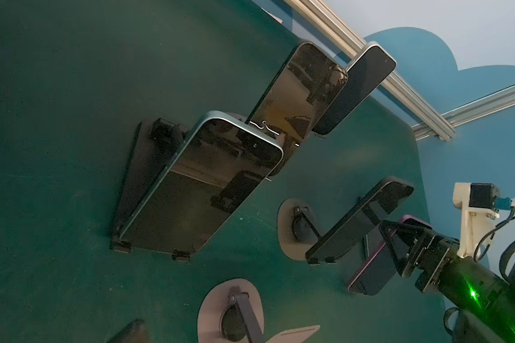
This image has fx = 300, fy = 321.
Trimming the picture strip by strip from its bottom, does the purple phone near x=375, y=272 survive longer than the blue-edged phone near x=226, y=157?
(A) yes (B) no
(B) no
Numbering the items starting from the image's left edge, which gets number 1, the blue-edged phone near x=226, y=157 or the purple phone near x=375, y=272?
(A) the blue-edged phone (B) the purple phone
(A) the blue-edged phone
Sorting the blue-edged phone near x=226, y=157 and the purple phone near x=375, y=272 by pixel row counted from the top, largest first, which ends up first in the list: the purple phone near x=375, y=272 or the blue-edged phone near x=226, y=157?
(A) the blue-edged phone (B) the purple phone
(B) the purple phone
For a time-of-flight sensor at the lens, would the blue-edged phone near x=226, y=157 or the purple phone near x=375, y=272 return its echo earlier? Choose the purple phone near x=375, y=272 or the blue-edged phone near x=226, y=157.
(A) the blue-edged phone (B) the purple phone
(A) the blue-edged phone
